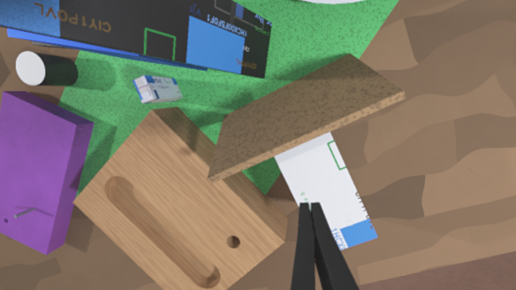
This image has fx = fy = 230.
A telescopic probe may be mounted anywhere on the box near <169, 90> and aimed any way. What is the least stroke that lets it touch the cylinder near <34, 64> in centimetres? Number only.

11.7

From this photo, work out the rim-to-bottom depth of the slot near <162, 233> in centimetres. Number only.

1.5

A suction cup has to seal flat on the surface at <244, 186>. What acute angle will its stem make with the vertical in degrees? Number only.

90

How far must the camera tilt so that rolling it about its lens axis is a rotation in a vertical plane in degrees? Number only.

72

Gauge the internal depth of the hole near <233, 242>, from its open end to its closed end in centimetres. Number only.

1.8

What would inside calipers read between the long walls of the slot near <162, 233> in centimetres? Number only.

3.6

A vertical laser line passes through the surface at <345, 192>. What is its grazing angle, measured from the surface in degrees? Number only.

90

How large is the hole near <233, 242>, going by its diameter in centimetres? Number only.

1.5

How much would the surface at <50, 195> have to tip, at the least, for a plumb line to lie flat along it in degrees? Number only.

90

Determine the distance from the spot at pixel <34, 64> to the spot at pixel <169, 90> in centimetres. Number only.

15.0

